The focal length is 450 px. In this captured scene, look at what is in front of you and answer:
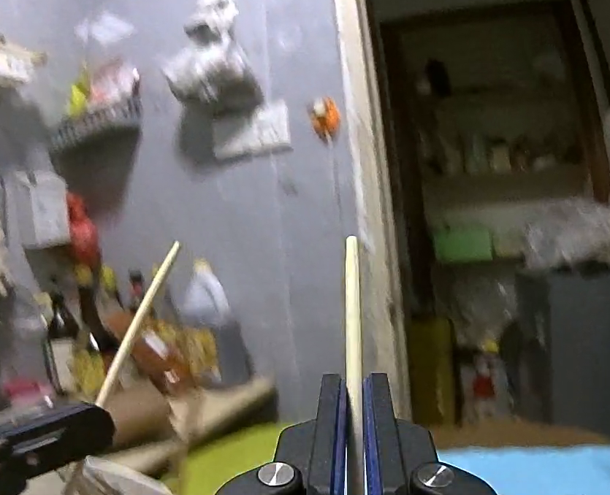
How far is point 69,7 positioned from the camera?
1.028m

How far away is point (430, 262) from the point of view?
1956mm

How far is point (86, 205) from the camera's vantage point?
1.081m

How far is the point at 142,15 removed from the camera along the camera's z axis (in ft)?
3.330

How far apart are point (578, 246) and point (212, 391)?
3.304ft

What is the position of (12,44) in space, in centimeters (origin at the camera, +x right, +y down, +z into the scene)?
(-65.1, -44.6, 75.7)

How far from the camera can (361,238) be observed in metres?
0.823

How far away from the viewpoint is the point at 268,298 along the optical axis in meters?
0.888

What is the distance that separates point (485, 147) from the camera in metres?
1.916

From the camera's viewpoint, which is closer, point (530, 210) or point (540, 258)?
point (540, 258)

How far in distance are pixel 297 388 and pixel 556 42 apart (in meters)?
1.957

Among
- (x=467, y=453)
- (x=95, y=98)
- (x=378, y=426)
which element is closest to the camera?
(x=378, y=426)

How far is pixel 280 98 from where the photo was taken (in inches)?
34.25

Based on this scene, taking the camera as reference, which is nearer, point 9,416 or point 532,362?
point 9,416

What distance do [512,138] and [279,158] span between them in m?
1.449

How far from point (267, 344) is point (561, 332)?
723mm

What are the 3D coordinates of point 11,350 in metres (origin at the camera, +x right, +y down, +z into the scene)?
(-0.668, 0.219, 0.836)

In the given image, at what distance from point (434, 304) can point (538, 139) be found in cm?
91.2

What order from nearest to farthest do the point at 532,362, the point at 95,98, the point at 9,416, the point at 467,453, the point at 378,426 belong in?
the point at 378,426 < the point at 467,453 < the point at 9,416 < the point at 95,98 < the point at 532,362

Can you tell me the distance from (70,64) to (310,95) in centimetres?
73.1

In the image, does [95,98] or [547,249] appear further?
[547,249]

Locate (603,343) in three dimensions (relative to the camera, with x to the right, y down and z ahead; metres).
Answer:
(0.754, 0.240, 0.943)

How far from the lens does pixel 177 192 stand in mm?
965
